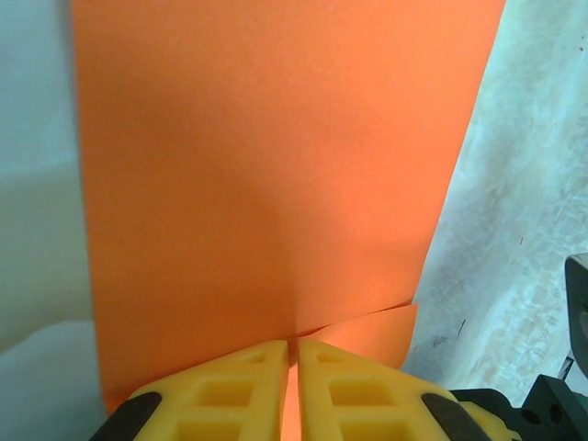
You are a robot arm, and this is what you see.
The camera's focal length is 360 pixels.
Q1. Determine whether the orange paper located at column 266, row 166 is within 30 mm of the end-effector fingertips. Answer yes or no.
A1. no

